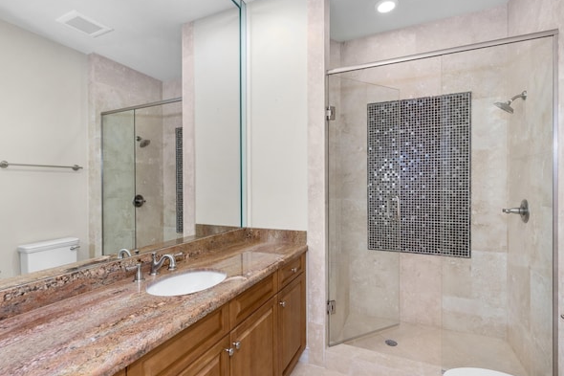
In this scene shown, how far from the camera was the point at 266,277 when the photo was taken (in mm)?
1506

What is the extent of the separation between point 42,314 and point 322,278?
60.9 inches

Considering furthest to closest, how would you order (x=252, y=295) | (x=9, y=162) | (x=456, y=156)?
(x=456, y=156)
(x=252, y=295)
(x=9, y=162)

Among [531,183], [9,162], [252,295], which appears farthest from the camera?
[531,183]

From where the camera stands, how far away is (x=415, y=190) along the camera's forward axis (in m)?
2.30

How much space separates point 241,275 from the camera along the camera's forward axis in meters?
1.38

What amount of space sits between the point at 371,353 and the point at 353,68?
6.60 ft

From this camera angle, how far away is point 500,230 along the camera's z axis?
204 centimetres

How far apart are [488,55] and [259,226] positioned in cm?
198

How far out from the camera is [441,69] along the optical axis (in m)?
2.24

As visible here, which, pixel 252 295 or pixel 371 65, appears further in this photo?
pixel 371 65

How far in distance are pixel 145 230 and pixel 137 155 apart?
41 cm

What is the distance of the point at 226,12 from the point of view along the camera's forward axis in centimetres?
214

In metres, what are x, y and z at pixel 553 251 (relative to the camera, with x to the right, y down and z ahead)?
(1.48, 0.34, 1.52)

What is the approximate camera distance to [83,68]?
49.7 inches

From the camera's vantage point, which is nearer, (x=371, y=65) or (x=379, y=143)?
(x=371, y=65)

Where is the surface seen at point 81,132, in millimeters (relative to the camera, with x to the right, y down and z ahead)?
(-883, -244, 1245)

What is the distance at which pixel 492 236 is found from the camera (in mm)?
2064

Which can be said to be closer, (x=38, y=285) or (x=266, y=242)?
(x=38, y=285)

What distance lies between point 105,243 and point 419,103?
2.44 metres

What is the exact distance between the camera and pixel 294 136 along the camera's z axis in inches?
82.0

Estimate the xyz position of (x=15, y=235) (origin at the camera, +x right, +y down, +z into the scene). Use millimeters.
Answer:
(-1002, 180, 1061)

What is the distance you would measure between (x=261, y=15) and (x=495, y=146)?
200cm
